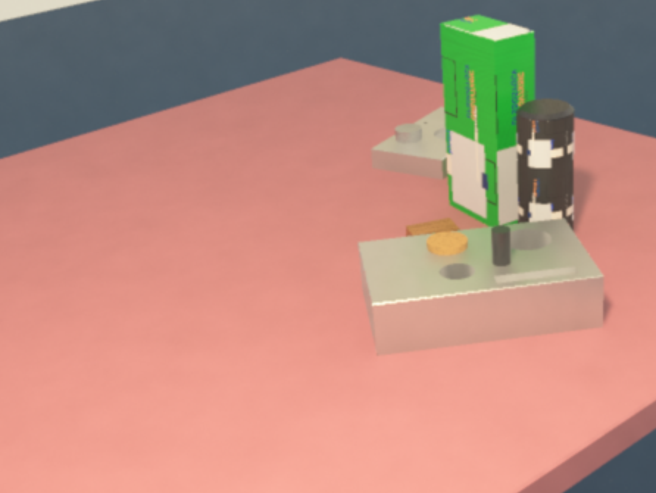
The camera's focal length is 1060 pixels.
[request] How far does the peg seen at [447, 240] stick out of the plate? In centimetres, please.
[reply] 0.6 centimetres
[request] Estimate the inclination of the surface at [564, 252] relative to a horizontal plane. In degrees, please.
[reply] 0°
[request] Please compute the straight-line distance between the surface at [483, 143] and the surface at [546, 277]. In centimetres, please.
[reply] 22.0 centimetres
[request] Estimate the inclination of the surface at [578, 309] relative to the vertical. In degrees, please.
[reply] 0°
